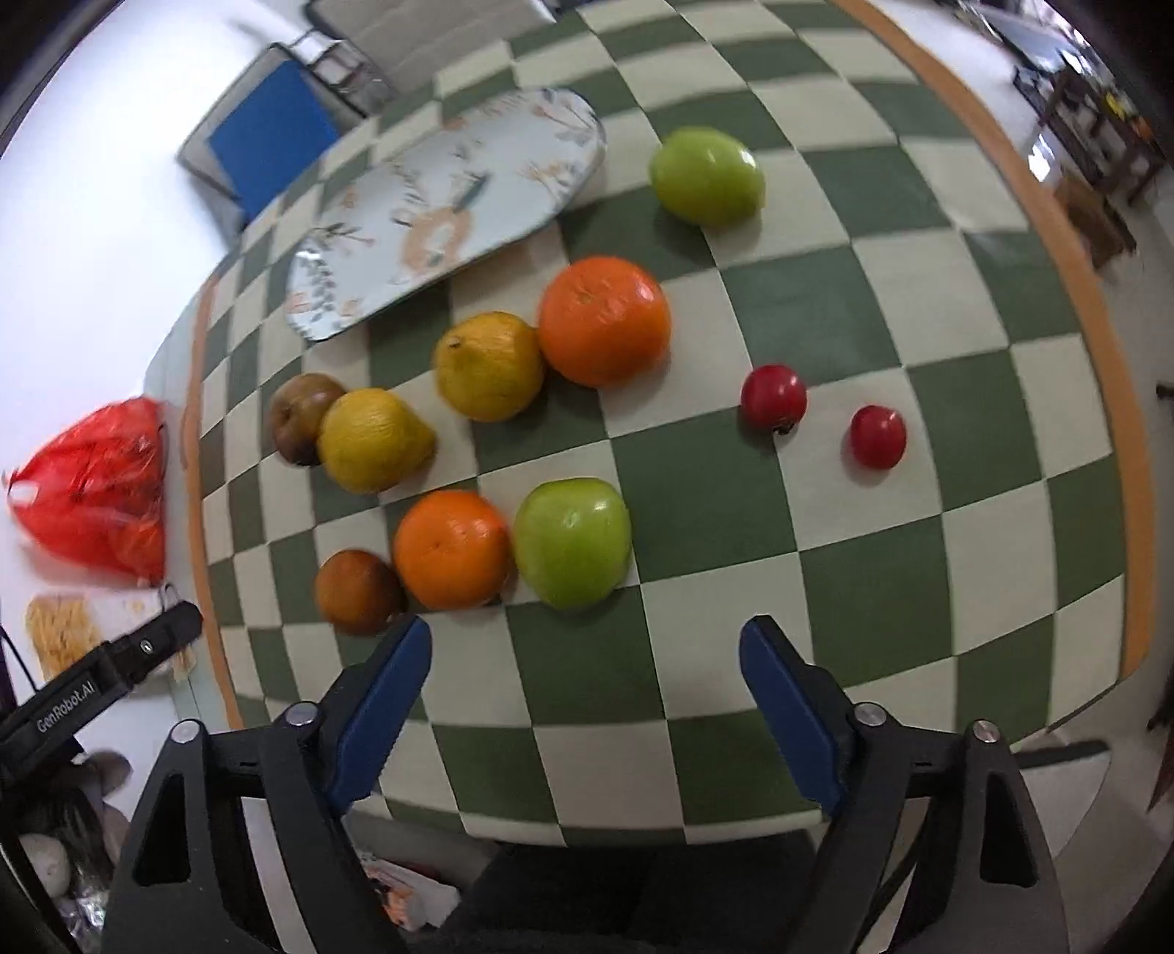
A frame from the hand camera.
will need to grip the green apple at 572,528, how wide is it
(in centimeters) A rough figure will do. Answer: 5 centimeters.
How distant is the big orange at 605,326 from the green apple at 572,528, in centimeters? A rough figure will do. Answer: 9 centimeters.
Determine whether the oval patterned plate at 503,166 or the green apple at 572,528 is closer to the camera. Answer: The green apple.
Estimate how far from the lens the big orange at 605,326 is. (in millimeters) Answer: 183 millimeters.
